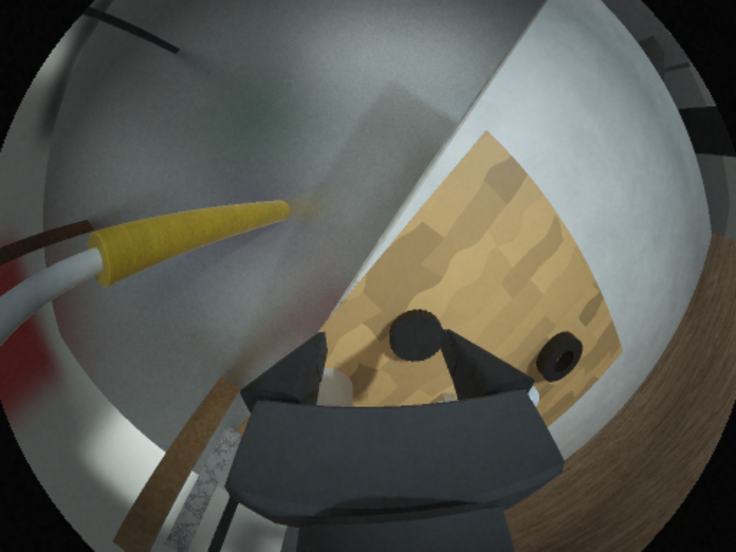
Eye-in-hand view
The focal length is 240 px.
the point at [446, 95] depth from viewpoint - 76.2 centimeters.
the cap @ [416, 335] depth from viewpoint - 20.6 centimeters.
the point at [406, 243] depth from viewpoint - 19.5 centimeters.
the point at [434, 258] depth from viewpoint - 19.7 centimeters.
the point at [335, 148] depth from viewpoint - 86.4 centimeters.
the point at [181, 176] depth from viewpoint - 90.5 centimeters.
